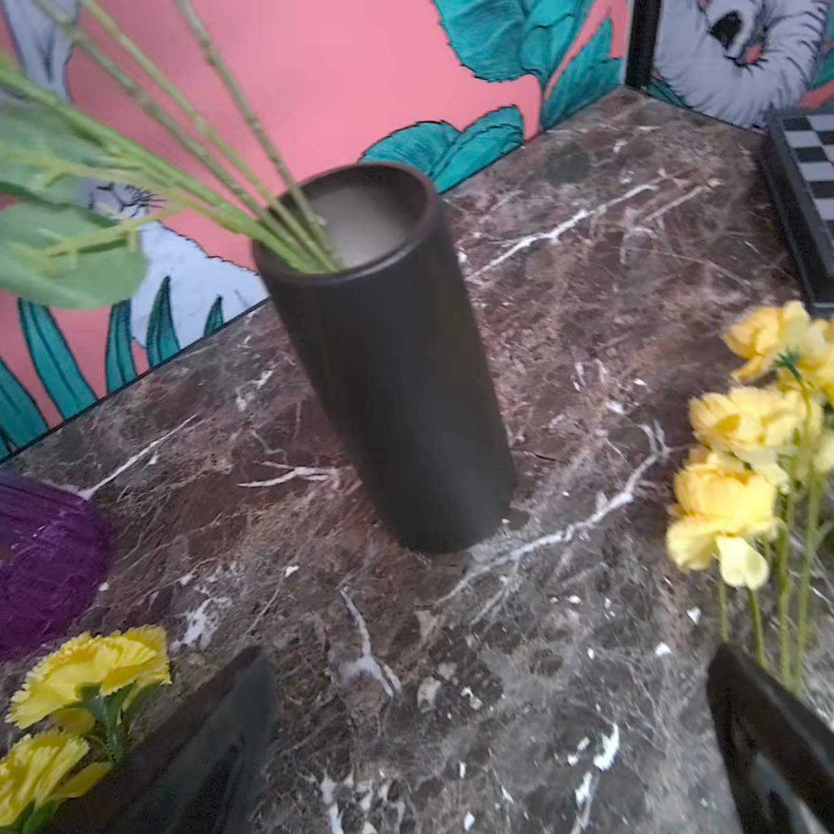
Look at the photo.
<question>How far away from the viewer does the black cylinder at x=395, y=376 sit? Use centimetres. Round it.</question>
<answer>19</answer>
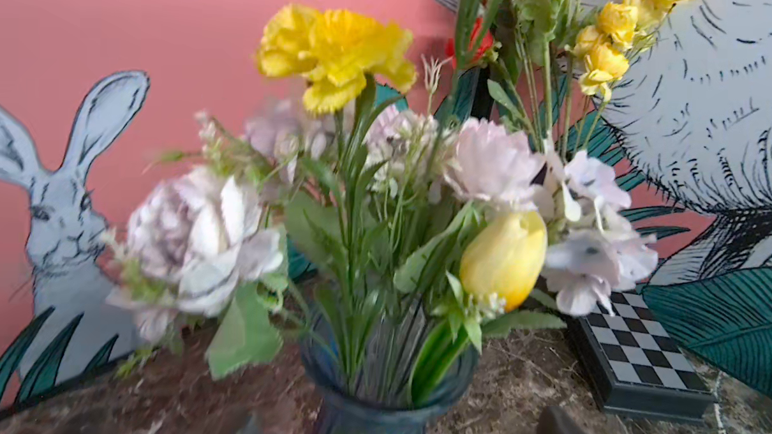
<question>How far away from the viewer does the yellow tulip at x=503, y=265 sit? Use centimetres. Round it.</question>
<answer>18</answer>
